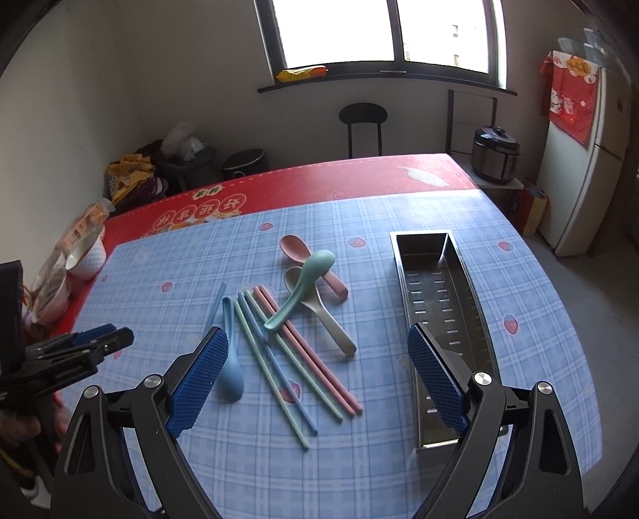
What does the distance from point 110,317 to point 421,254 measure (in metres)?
0.60

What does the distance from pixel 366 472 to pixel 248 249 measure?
0.39m

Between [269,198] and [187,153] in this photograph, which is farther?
[187,153]

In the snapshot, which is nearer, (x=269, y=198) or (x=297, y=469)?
(x=297, y=469)

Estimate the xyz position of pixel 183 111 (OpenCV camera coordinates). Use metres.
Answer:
(-0.743, -0.868, 1.044)

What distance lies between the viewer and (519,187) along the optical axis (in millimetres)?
966

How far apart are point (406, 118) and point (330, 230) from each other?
44.56 inches

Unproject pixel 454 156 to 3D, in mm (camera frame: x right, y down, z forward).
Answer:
(842, -655, 1214)

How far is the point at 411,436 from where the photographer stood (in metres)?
0.19

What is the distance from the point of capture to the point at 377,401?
0.23 metres

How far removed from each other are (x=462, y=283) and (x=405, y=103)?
123.2 cm

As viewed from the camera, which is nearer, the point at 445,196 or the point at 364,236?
the point at 364,236

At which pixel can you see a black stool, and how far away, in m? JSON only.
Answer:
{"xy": [363, 119], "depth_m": 1.079}

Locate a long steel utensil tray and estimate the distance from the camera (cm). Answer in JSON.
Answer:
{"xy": [440, 316], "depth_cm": 28.2}

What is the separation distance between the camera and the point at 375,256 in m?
0.37

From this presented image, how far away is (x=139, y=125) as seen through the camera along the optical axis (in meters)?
1.02

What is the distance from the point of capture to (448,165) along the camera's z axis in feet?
1.81

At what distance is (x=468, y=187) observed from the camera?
469 mm

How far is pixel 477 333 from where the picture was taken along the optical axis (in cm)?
23.1

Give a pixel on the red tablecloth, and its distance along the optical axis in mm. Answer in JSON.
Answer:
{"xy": [319, 179], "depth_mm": 574}
